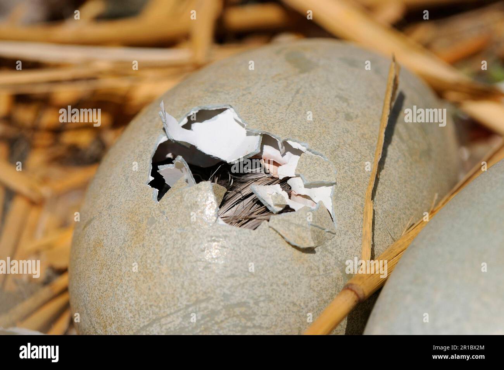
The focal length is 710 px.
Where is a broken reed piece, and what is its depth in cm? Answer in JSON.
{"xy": [377, 158], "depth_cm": 16.4}
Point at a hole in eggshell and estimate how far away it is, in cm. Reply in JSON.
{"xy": [233, 166], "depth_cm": 17.1}
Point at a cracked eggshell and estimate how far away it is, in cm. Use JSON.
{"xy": [236, 254], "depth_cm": 15.4}
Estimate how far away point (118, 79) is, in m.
0.248
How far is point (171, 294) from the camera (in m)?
0.154
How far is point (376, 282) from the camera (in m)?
0.155
